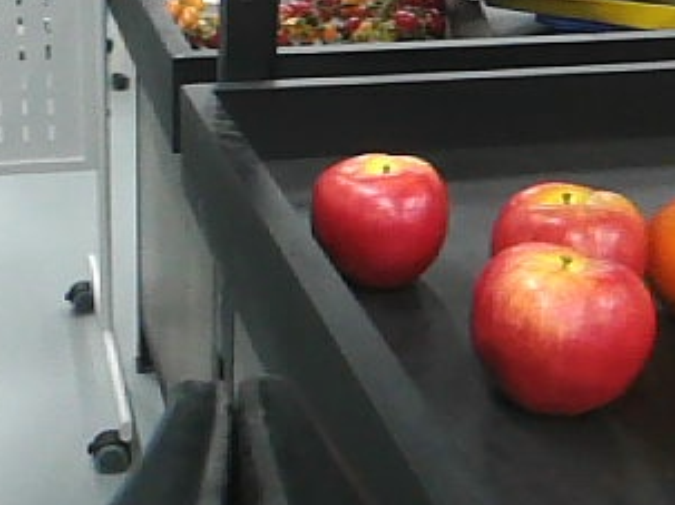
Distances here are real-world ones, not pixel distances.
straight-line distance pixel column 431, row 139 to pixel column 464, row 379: 41.7 cm
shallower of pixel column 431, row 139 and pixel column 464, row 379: pixel column 464, row 379
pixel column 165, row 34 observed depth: 112.5 cm
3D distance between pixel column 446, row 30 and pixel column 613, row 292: 89.7 cm
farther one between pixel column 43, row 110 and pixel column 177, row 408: pixel column 43, row 110
